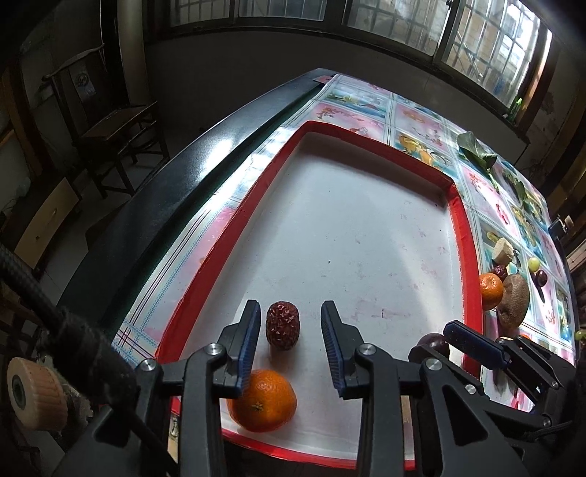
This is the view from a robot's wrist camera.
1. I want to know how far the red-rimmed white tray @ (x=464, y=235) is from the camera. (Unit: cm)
17.7cm
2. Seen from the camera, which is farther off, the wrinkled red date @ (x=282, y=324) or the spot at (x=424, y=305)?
the spot at (x=424, y=305)
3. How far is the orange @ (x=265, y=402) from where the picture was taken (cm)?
8.6cm
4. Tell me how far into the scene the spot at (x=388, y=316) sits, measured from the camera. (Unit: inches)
5.8in
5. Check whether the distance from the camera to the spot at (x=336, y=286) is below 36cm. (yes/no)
yes
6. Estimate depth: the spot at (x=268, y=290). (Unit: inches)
5.9in
